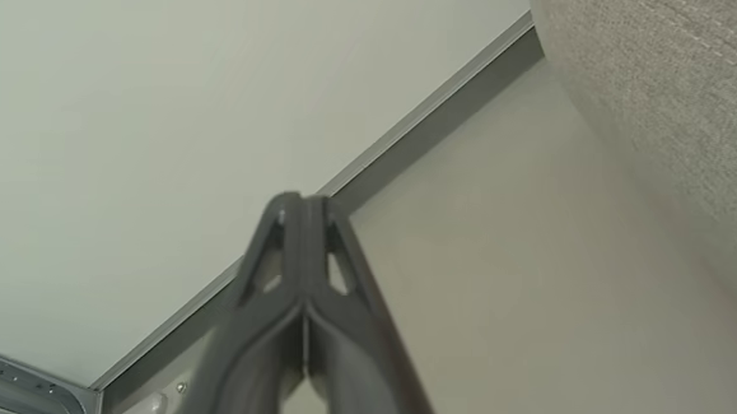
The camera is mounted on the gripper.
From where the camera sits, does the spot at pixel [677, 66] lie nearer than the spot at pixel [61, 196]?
Yes
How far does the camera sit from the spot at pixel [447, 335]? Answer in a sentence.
Its depth is about 25.7 inches.
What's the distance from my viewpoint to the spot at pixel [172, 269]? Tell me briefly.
31.3 inches or so.
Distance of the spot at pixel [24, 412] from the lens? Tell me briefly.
Close to 31.9 inches.
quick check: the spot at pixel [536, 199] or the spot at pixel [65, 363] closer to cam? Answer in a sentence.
The spot at pixel [536, 199] is the nearer one.
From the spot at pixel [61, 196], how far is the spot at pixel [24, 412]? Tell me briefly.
About 13.2 inches apart.
